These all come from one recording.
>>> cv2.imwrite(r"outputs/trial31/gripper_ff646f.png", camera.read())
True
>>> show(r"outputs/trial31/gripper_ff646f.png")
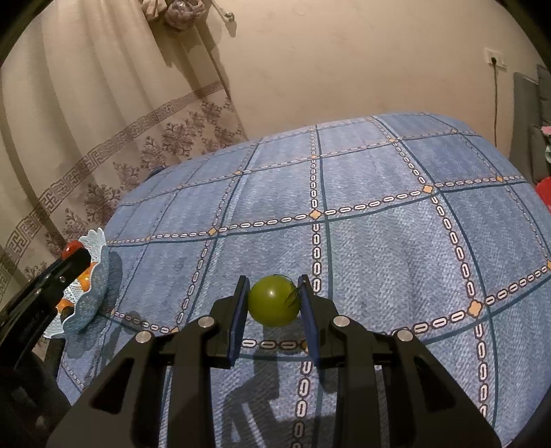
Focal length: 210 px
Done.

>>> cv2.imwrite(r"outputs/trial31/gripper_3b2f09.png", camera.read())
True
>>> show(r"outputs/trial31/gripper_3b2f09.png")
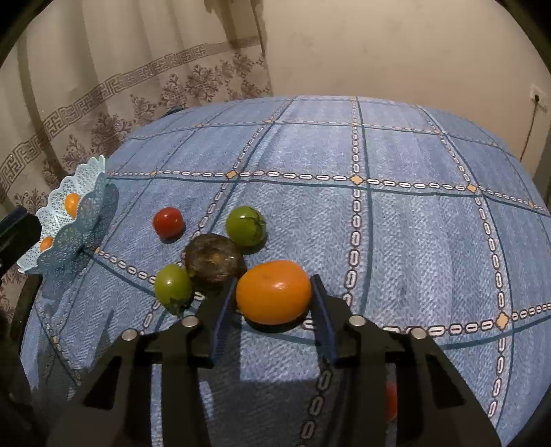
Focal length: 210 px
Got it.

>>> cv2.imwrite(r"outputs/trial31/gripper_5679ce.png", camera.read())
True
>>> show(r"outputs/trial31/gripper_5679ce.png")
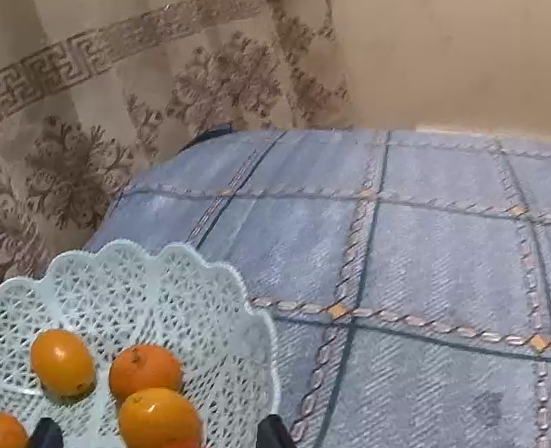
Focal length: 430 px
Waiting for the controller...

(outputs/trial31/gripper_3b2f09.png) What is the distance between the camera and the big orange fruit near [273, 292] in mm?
100 mm
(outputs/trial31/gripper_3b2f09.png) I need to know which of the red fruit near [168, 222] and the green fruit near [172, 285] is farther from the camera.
the red fruit
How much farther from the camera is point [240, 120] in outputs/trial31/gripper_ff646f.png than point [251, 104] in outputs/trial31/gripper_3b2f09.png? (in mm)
640 mm
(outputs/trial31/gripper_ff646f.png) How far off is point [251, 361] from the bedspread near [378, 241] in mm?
143 mm
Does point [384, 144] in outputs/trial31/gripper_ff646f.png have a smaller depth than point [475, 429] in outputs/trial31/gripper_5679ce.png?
nope
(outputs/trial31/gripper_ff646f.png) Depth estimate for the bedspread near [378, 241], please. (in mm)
168 mm
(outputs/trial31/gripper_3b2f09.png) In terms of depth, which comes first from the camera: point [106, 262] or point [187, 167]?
point [106, 262]
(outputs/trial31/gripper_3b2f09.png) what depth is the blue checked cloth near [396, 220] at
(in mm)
145 mm
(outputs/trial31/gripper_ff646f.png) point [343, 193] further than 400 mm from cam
nope
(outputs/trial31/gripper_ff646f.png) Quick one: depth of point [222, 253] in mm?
222 mm
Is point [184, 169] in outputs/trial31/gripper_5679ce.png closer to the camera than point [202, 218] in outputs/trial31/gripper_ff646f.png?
nope
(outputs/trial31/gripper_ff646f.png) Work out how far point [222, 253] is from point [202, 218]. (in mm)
83 mm
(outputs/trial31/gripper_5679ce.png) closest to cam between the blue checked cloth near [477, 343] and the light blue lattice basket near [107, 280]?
the blue checked cloth
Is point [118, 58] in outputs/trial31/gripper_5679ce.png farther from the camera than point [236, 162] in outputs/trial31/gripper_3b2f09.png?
yep
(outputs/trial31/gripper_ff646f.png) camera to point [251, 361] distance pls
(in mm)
133 mm
